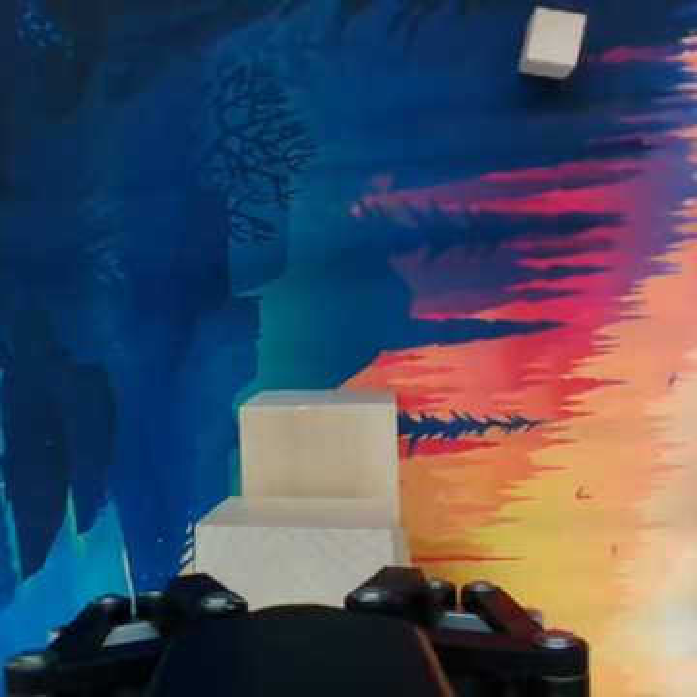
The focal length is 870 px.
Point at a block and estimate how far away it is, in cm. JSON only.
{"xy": [558, 49], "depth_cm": 34.5}
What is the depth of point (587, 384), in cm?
37.3
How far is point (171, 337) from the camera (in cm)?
38.7
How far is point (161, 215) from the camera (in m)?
0.383
